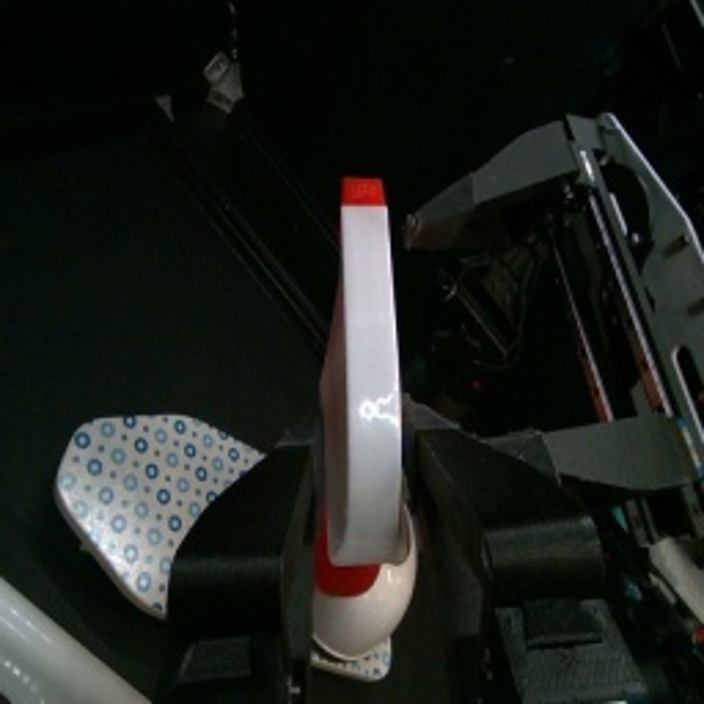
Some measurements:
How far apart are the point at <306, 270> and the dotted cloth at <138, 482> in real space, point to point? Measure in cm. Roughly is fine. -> 34 centimetres.
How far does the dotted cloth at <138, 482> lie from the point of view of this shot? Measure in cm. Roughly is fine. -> 29 centimetres.
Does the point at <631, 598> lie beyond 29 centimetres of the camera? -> Yes.
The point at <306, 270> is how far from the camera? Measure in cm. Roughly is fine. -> 58 centimetres.
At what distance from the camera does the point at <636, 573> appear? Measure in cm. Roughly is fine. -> 76 centimetres.
